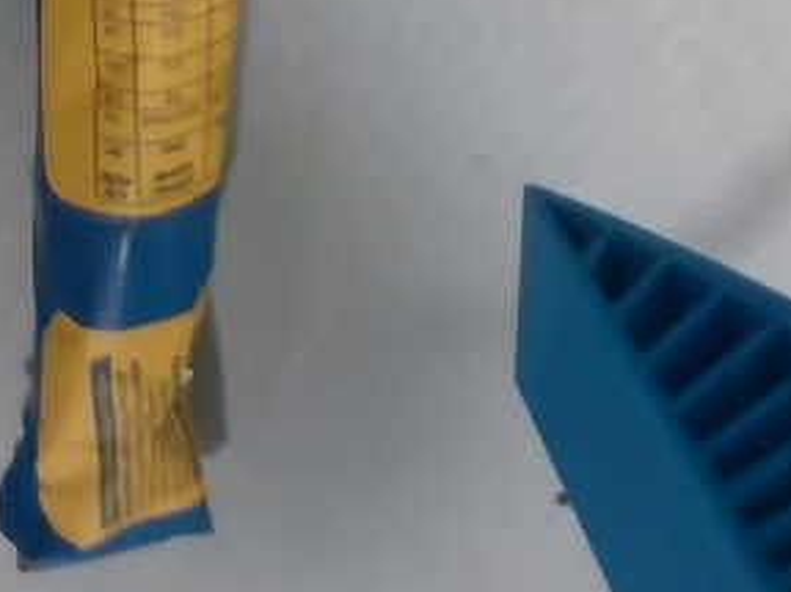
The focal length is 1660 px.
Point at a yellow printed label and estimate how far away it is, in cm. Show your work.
Location: (141, 6)
Edges: (42, 64), (232, 64)
Apparent size = 232 − 42 = 190 px
True size ≈ 3.1 cm
Distance from the camera = focal length × true size / apparent size = 1660 × 3.1 / 190 = 27.1 cm
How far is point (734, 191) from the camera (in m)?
0.315
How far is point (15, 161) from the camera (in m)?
0.307
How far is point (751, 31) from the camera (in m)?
0.301
